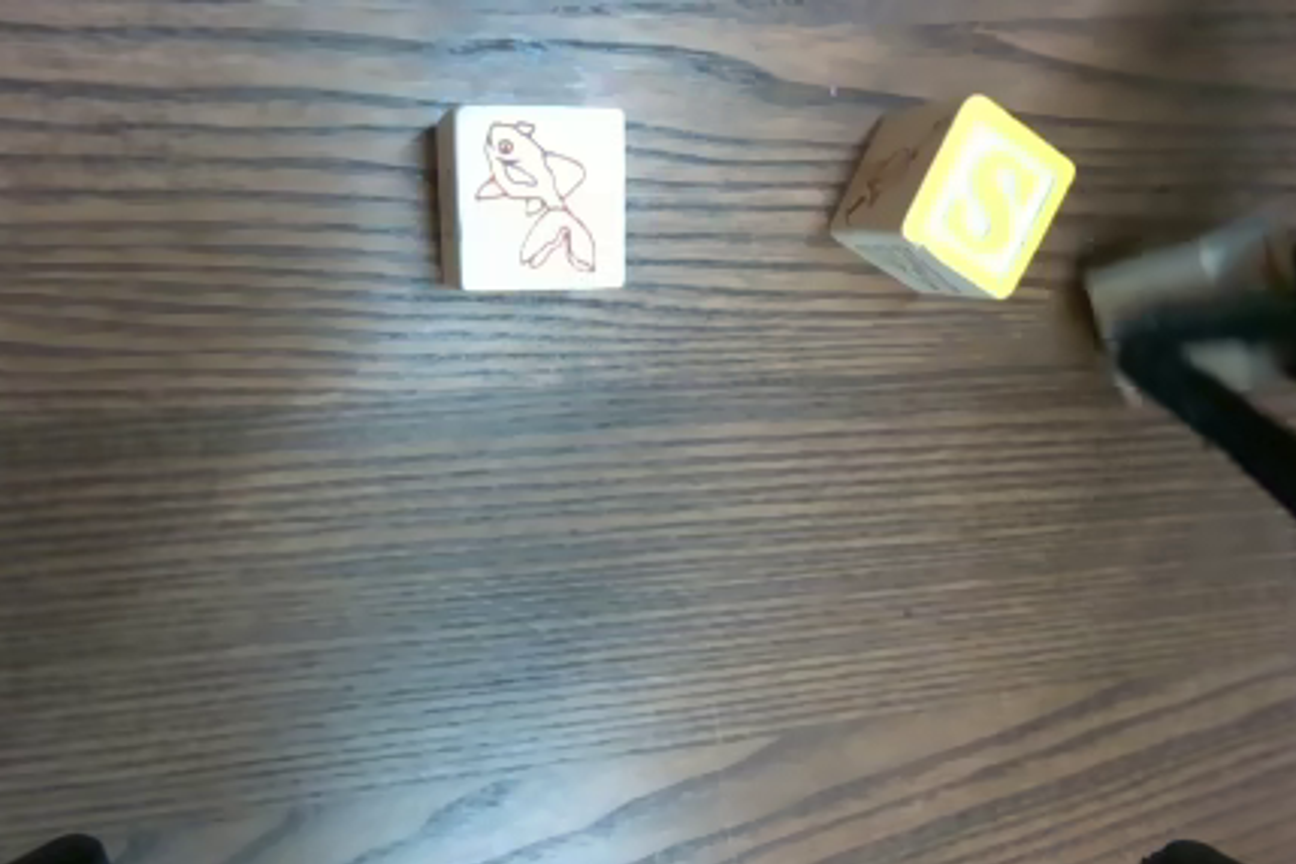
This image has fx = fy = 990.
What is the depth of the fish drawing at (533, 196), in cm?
16.9
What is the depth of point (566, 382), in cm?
20.9
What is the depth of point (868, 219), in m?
0.20
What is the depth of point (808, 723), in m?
0.25
